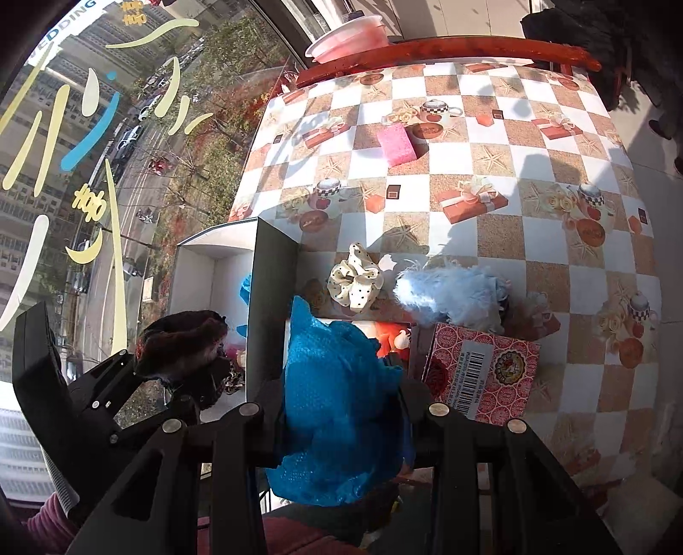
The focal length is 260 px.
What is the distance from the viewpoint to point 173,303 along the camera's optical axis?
1.257ft

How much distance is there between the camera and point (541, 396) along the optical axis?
0.766 feet

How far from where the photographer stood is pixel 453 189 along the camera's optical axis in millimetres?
327

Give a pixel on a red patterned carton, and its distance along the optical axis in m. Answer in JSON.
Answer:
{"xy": [483, 376], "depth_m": 0.146}

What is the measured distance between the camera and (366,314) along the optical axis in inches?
13.52

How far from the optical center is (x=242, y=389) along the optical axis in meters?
0.395

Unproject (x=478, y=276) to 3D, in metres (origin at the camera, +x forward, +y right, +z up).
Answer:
(0.209, 0.117, 0.014)

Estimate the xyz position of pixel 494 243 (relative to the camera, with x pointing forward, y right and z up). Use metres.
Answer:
(0.294, 0.191, 0.062)

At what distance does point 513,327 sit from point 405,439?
26.8 cm

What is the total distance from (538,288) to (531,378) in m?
0.183

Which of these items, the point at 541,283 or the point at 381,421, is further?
the point at 541,283

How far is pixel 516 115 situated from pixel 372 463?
0.506 m

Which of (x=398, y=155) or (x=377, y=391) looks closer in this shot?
(x=377, y=391)

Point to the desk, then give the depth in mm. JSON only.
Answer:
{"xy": [534, 256], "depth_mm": 269}

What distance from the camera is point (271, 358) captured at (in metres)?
0.327

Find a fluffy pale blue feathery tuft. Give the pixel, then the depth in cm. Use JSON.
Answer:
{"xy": [453, 295], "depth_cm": 22.9}

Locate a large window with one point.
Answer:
(86, 141)

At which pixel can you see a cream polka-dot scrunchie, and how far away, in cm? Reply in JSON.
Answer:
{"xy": [357, 282], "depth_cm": 29.4}

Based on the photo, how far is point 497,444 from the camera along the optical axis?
62 millimetres

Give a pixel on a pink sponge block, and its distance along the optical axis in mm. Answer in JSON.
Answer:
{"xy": [397, 145], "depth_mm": 352}

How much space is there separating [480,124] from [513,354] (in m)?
0.379

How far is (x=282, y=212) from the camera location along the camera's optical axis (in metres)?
0.439
